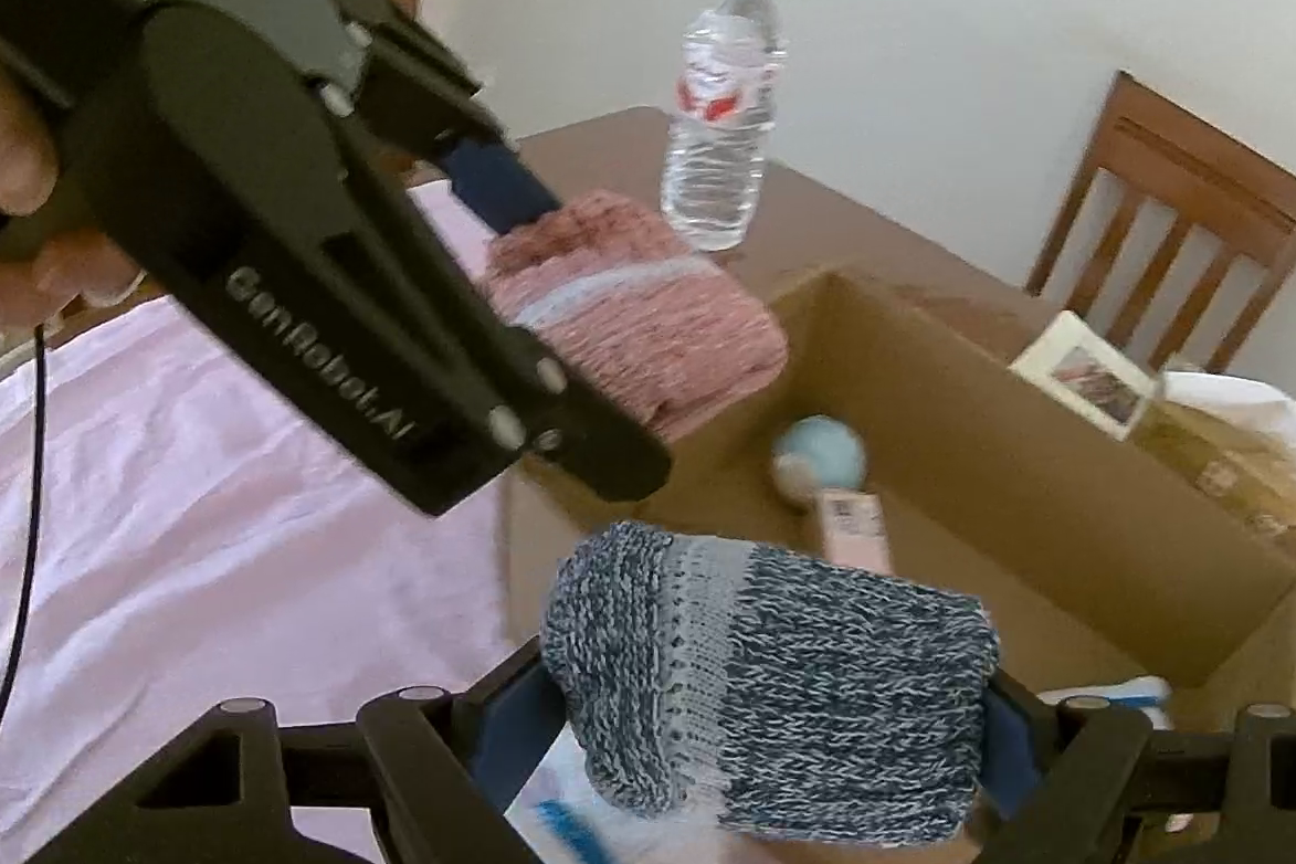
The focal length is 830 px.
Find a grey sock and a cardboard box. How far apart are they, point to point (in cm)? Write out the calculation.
Grey sock: at (759, 688), depth ≈ 11.2 cm
Cardboard box: at (1103, 569), depth ≈ 37.8 cm
Difference across the image ≈ 17.0 cm
Depth difference = 37.8 - 11.2 = 26.6 cm
Straight-line distance = √(difference across the image² + depth difference²) = √(17.0² + 26.6²) = 31.6 cm
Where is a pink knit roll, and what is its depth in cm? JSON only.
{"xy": [599, 280], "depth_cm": 17.2}
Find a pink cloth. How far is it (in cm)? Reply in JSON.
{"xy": [219, 555], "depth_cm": 30.7}
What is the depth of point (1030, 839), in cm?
6.4
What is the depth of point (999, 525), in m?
0.402
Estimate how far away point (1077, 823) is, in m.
0.066
